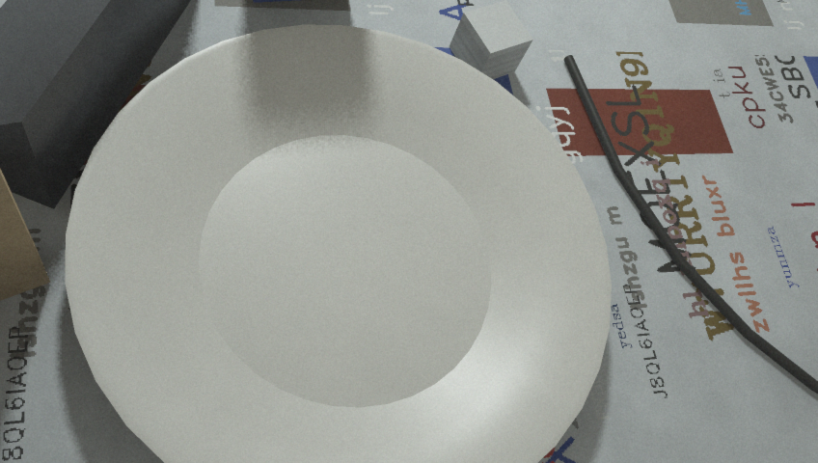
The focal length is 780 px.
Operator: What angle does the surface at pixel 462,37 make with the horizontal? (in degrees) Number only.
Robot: 90
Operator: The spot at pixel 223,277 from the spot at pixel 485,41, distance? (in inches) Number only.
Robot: 6.1
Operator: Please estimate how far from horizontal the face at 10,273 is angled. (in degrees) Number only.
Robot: 90
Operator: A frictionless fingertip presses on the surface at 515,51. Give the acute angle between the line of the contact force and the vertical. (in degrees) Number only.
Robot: 90
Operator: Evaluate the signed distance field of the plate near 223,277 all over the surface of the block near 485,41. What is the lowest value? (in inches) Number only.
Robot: 0.4
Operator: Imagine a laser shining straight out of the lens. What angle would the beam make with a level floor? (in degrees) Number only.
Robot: 61
